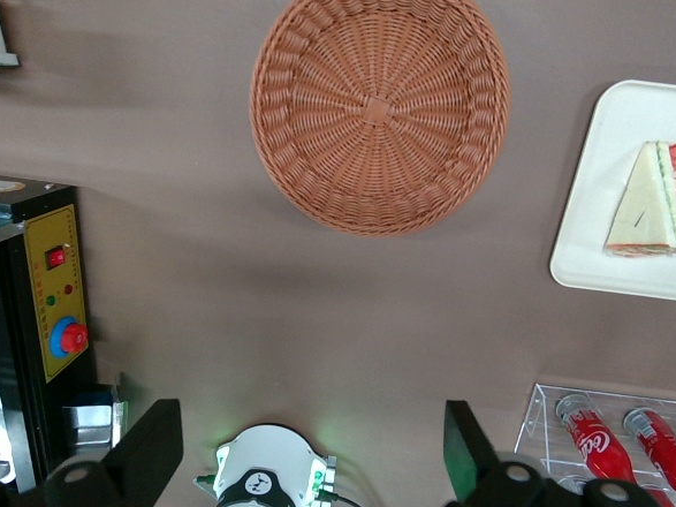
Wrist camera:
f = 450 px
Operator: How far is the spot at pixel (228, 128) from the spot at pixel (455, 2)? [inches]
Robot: Approximately 12 inches
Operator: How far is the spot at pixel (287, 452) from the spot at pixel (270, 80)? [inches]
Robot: Approximately 21 inches
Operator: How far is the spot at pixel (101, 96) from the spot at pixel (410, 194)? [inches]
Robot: Approximately 16 inches
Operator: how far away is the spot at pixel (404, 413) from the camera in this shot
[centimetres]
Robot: Approximately 71 centimetres
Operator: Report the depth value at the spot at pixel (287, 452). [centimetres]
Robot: Approximately 69 centimetres
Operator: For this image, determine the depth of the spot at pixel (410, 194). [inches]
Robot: Approximately 23 inches
